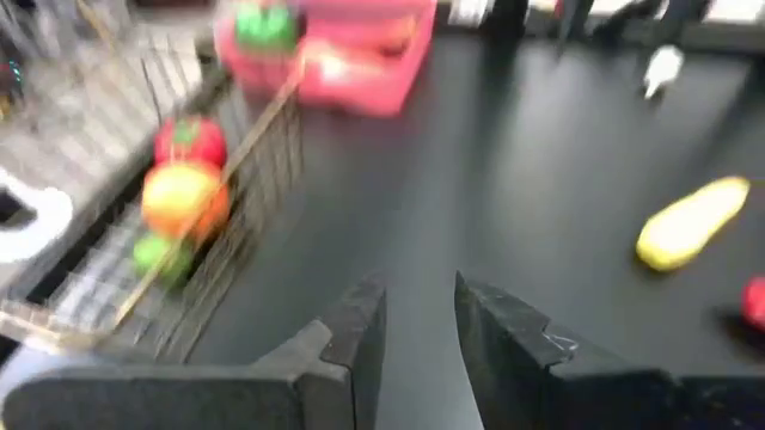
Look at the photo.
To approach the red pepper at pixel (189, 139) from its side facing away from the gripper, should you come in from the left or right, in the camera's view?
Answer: left
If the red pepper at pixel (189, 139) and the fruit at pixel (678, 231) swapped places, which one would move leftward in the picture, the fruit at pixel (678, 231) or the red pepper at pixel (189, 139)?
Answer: the fruit
